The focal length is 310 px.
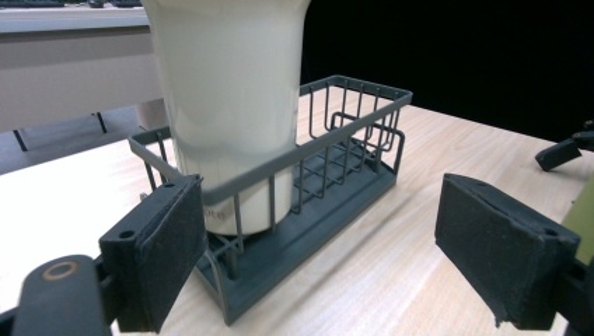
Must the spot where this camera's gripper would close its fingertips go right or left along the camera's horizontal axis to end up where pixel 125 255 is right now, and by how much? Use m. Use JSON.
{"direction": "left", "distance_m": 0.043}

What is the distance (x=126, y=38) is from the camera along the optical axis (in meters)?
1.415

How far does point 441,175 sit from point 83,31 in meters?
1.532

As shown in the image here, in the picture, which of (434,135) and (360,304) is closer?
(360,304)

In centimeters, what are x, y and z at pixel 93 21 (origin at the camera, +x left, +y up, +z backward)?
(86.9, 62.5, -128.4)

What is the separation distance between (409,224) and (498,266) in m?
0.226

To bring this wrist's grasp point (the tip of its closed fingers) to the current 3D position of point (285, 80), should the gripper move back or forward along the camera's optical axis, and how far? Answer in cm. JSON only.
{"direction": "forward", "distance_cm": 4.9}

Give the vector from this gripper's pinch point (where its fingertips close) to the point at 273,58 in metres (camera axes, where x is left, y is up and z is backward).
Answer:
(0.021, 0.063, -0.039)

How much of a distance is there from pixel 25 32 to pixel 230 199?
1.477 meters

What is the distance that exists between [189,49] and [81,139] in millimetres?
2269

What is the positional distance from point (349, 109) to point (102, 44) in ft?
4.364

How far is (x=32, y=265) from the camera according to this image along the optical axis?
232 millimetres

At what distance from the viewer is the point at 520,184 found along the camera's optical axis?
349mm

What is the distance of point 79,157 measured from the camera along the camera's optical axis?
1.273 feet

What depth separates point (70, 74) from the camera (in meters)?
1.292

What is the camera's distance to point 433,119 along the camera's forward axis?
1.677ft

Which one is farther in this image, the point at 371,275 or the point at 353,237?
the point at 353,237

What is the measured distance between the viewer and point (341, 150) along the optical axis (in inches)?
13.51

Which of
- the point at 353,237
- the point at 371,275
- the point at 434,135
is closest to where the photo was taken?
the point at 371,275

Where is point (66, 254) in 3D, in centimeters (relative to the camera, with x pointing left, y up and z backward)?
(18.4, -6.9, -24.1)

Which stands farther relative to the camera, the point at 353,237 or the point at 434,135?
the point at 434,135

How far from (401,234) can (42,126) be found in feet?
8.632

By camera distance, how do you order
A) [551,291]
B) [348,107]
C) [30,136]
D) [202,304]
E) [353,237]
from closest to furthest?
[551,291], [202,304], [353,237], [348,107], [30,136]

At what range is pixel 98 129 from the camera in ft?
6.869

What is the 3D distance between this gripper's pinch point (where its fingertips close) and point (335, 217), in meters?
0.158

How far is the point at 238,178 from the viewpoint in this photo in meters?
0.156

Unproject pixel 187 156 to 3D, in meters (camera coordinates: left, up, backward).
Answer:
(0.063, 0.007, -0.174)
